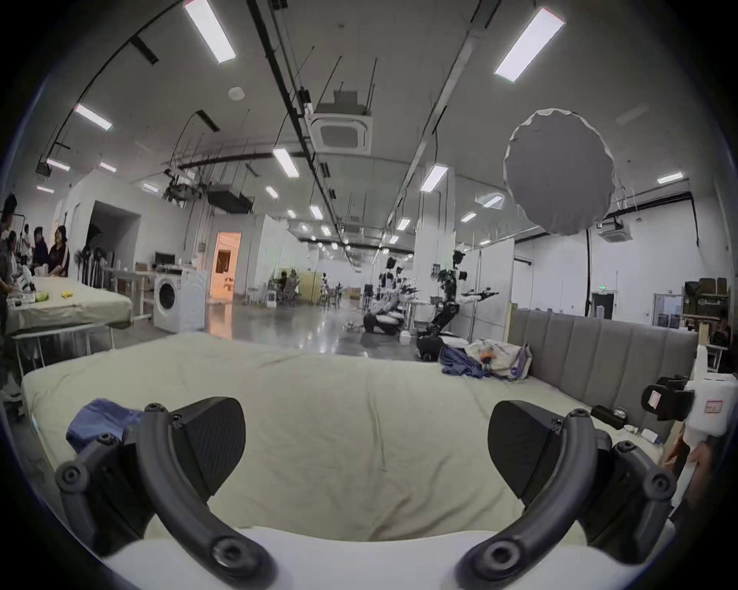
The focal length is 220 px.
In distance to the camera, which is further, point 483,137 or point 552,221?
point 483,137

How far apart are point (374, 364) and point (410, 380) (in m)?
0.235

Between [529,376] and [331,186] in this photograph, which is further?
[331,186]

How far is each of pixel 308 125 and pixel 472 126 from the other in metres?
3.962

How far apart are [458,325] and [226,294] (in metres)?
7.083

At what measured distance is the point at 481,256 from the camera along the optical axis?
3.437 metres

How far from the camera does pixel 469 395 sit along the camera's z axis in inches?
29.02

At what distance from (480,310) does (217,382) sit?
142.55 inches

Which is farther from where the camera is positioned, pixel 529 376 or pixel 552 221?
pixel 552 221

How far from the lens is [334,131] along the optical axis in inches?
110.58

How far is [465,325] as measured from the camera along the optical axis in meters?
3.790

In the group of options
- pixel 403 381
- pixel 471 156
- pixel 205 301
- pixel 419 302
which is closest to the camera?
pixel 403 381

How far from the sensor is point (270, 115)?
3947 mm

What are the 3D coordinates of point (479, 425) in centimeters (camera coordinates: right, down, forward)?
(32.7, 38.4, 51.8)

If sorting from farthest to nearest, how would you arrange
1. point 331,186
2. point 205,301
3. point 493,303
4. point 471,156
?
point 331,186
point 471,156
point 493,303
point 205,301

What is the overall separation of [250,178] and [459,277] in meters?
7.363

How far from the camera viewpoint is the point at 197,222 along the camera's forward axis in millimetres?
5623

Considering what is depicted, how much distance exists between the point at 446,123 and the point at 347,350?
18.364 feet

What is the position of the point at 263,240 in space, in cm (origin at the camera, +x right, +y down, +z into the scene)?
(-355.8, -186.2, 663.9)

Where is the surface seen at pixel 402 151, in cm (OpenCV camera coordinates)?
(97.9, -424.4, 544.4)

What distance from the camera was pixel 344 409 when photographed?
0.592 metres

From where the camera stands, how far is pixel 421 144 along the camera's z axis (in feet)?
13.308

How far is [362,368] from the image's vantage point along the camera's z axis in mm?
969
